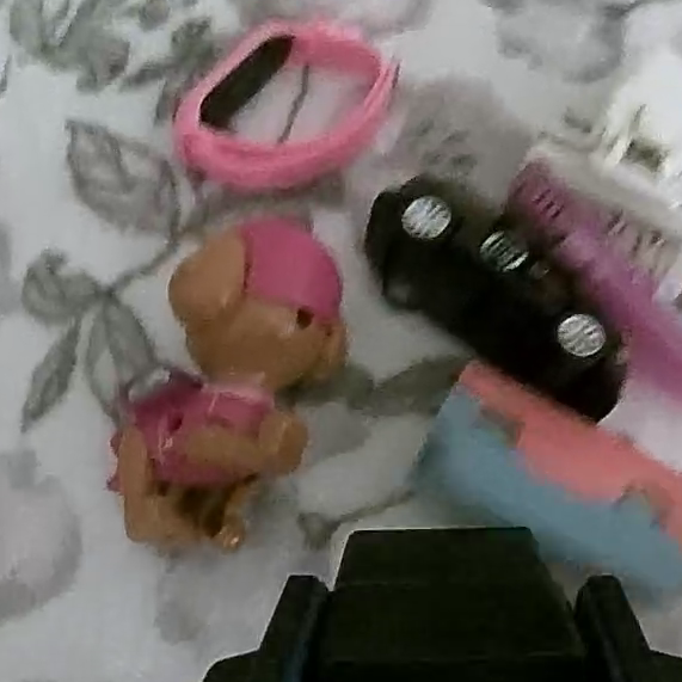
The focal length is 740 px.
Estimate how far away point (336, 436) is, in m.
0.179
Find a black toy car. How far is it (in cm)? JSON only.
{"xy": [452, 258], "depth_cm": 16.2}
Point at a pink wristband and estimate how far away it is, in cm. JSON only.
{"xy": [213, 151], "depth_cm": 18.2}
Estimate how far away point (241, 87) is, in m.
0.194
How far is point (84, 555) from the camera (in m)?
0.165
